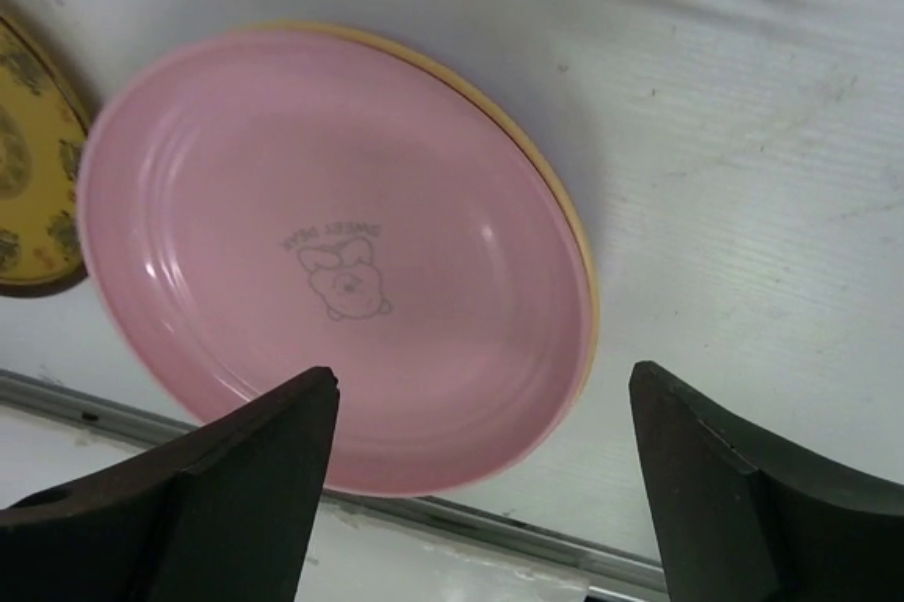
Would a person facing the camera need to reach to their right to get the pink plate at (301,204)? Yes.
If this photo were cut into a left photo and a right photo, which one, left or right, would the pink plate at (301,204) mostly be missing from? Right.
